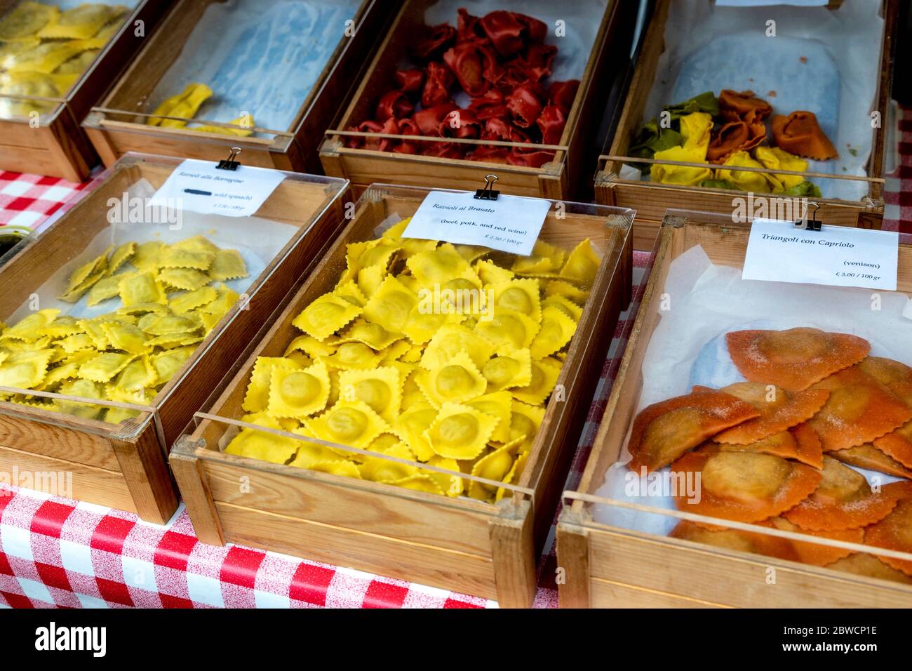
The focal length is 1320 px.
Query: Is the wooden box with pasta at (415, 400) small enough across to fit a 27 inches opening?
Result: Yes.
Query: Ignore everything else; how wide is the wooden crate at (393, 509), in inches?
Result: ~10.1 inches.
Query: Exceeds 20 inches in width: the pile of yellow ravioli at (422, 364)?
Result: No.
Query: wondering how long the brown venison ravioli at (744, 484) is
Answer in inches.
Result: ~3.7 inches.
